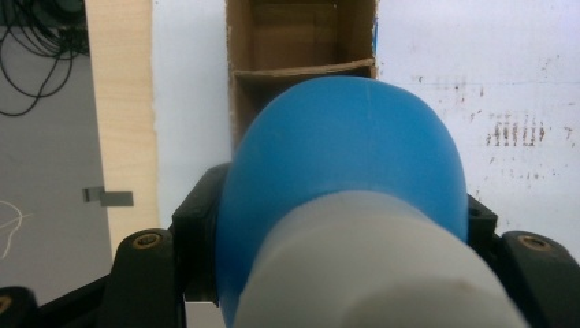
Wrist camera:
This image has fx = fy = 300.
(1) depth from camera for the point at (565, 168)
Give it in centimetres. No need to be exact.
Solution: 38 cm.
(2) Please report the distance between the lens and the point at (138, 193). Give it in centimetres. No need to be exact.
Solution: 41 cm.
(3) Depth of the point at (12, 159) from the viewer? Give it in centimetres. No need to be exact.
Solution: 109 cm.
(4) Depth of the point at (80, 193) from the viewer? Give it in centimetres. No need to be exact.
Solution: 110 cm.
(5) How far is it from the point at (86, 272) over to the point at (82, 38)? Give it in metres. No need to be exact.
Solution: 0.87 m.
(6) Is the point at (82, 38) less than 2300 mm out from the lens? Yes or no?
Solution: Yes.
